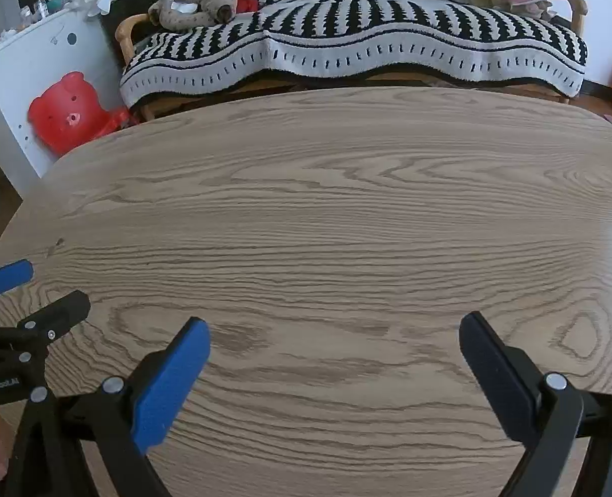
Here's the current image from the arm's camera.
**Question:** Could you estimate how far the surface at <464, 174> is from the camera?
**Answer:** around 10.6 inches

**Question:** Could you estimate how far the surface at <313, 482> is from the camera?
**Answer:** around 5.7 inches

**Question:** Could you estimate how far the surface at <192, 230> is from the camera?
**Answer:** around 11.2 inches

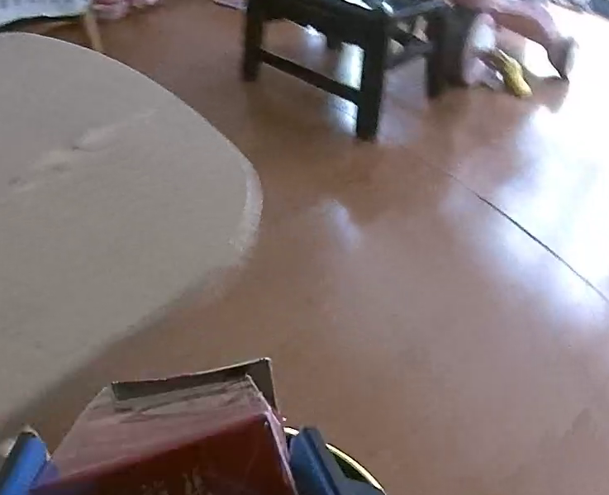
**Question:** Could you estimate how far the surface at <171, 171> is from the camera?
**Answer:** around 11.2 inches

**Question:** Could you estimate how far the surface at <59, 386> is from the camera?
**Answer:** around 7.4 inches

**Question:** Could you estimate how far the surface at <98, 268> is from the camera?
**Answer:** around 9.0 inches

